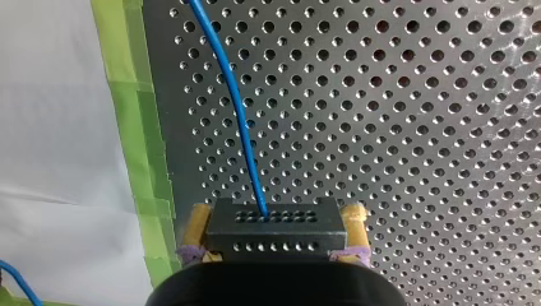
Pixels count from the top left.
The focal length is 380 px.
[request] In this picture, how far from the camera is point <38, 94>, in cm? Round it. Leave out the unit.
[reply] 35
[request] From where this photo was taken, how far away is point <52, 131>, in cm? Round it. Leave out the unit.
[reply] 37
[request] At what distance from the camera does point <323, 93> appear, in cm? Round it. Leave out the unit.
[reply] 30
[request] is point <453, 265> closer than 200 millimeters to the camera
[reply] no
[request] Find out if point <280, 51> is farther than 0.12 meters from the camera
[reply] yes
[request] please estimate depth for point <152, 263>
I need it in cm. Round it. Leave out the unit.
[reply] 45
